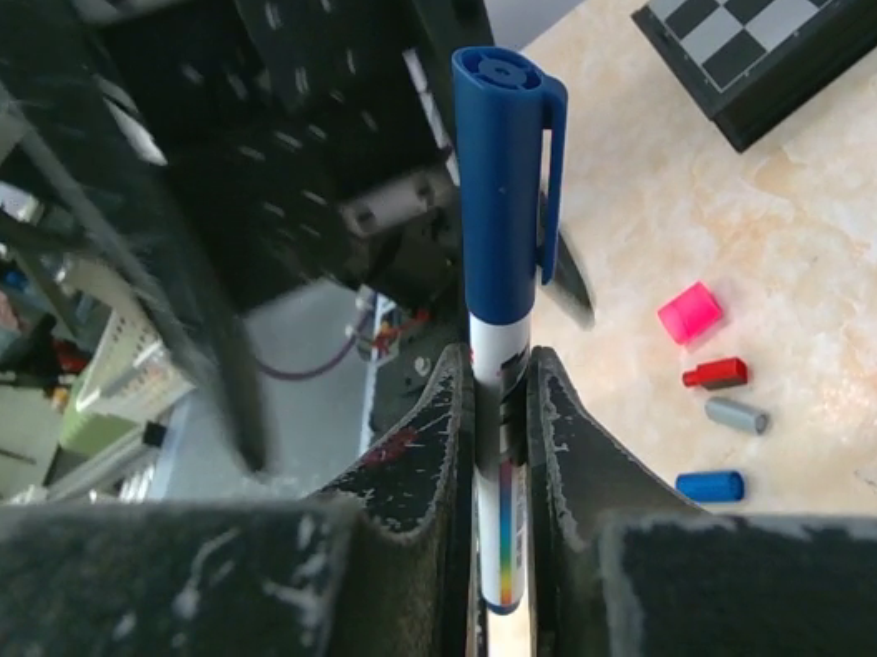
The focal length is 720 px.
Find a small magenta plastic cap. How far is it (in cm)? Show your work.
Pixel: (691, 312)
Endpoints: (667, 331), (714, 297)
Size in the image = sqrt((714 - 667)^2 + (331 - 297)^2) = 58 px
Real size: about 3.3 cm
Depth = focal length * real size / size in the image = 720 * 3.3 / 58 = 41.0 cm
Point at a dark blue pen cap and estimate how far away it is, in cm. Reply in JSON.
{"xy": [711, 486], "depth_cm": 34.8}
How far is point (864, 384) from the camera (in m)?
0.34
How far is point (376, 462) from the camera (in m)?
0.09
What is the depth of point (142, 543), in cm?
3.3
